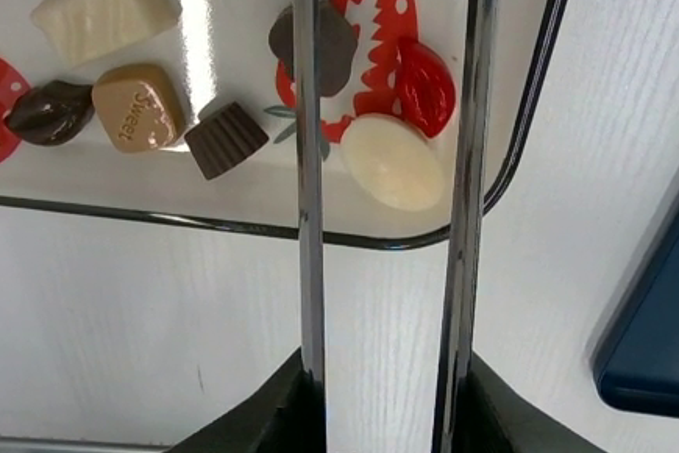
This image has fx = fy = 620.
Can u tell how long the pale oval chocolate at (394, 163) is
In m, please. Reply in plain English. Physically, the pale oval chocolate at (394, 163) is about 0.040 meters in length.
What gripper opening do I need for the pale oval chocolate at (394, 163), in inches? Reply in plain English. Edge to edge, the pale oval chocolate at (394, 163) spans 1.0 inches.
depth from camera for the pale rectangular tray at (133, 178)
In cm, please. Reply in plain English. Looking through the camera, the pale rectangular tray at (133, 178) is about 22.2 centimeters away.
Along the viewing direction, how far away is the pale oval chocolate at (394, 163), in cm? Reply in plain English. The z-distance from the camera to the pale oval chocolate at (394, 163) is 20.5 centimeters.
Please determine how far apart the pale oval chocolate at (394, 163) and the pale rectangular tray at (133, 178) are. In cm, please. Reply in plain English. The vector from the pale oval chocolate at (394, 163) to the pale rectangular tray at (133, 178) has a length of 9.6 centimeters.
